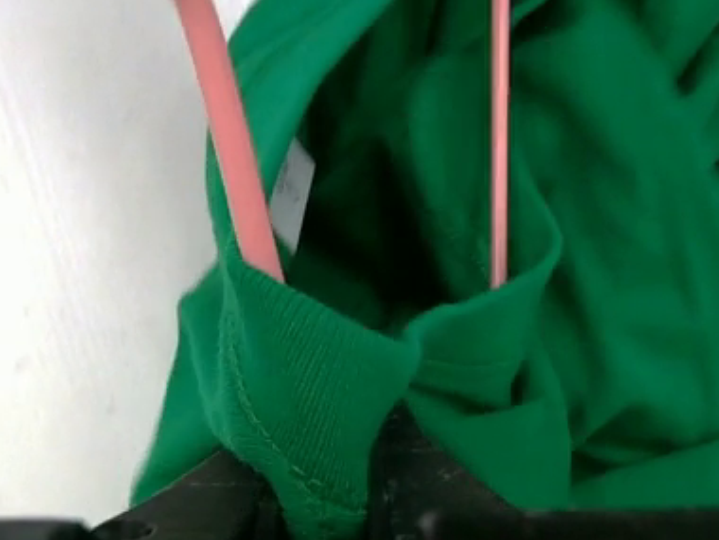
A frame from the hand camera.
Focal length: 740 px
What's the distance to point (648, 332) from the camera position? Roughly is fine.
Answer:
8 inches.
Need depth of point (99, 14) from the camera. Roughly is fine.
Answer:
10 inches.
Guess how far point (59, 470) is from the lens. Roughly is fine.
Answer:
11 inches.
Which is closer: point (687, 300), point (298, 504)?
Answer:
Point (298, 504).
